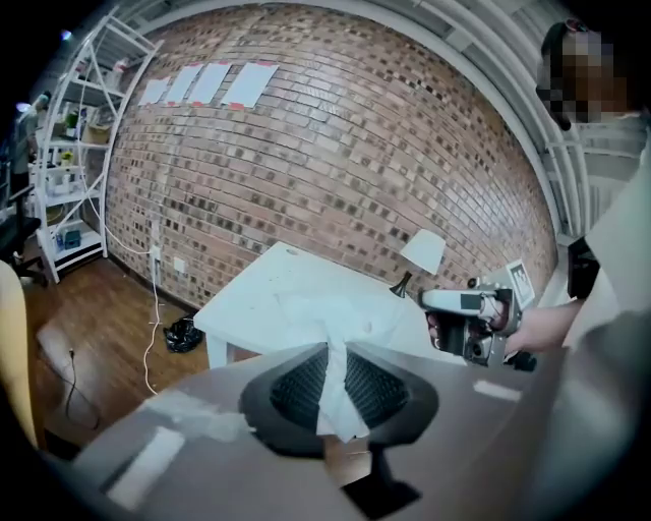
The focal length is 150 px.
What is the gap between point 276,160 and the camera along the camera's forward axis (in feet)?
2.08

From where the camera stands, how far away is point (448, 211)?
75.8 centimetres

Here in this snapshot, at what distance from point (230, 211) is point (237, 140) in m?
0.37

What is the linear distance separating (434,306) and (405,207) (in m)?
0.75

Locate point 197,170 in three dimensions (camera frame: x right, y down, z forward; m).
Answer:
(-0.714, -0.518, 0.603)

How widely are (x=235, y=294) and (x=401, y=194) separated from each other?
2.754ft

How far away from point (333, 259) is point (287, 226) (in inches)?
11.73

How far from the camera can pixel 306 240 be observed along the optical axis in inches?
30.85

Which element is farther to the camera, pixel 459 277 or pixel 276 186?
pixel 459 277

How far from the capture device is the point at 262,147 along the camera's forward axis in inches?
23.80

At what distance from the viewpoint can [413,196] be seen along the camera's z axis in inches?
28.67

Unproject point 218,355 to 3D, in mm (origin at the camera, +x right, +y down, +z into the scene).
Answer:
(-254, 205, 276)

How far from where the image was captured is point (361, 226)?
77.4 cm

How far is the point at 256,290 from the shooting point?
1.187 ft

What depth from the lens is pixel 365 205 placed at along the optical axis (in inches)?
28.99

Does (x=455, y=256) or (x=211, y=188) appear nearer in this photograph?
(x=211, y=188)

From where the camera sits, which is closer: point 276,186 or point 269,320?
point 269,320

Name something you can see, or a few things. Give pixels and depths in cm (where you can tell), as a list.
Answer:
- red brick wall (337,133): 60.5 cm
- white bench (255,300): 33.0 cm
- crumpled white paper tissue (333,403)
- white shaded lamp (422,250): 65.5 cm
